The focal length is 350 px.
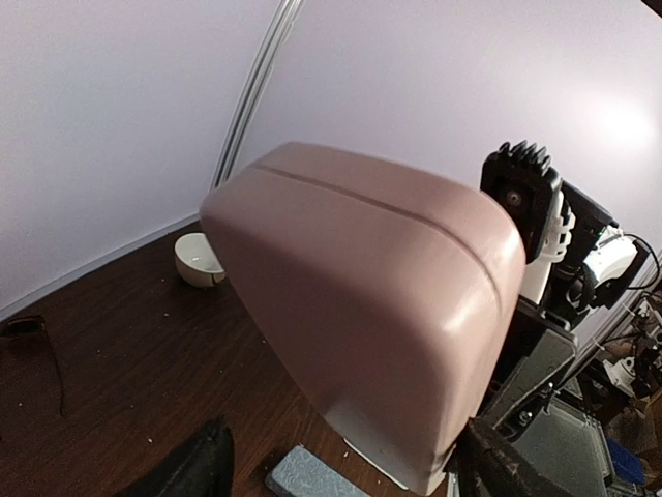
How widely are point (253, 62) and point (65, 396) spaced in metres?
0.737

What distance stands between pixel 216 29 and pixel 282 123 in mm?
277

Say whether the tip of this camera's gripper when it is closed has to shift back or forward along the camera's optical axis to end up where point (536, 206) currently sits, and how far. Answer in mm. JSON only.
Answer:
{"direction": "forward", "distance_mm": 41}

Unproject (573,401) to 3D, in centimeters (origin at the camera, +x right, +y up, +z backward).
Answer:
(72.1, -43.8, -85.0)

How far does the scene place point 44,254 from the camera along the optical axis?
1.361 ft

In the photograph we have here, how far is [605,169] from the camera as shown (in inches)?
22.14

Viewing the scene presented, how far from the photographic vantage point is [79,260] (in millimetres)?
498

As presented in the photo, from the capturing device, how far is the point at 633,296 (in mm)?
608

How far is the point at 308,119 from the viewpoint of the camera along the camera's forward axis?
0.735 metres

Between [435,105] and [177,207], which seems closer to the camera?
[435,105]

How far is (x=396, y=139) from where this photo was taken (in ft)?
2.270

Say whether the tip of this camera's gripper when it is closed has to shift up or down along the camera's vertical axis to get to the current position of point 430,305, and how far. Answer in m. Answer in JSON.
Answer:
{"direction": "up", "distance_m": 0.046}

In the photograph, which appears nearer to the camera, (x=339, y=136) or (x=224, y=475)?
(x=224, y=475)

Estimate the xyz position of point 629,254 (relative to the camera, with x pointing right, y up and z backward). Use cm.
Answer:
(38.2, 0.6, -35.1)

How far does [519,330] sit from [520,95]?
0.615 m

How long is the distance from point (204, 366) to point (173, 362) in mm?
48

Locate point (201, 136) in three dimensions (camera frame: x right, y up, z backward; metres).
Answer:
(-0.298, 0.263, -0.677)

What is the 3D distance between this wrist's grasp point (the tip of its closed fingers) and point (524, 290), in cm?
13.7

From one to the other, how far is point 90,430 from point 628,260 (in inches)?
28.22

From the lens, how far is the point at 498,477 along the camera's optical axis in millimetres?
64

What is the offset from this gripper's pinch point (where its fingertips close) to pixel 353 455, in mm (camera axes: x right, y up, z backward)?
(18, -236, -367)

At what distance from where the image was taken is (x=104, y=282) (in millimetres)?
505

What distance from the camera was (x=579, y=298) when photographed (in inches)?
10.06

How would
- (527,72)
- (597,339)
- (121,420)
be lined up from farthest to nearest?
(597,339) > (527,72) > (121,420)

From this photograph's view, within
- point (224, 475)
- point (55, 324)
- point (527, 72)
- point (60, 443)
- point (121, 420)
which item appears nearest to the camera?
point (224, 475)

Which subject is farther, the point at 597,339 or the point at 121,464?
the point at 597,339

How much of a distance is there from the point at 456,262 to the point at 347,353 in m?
0.033
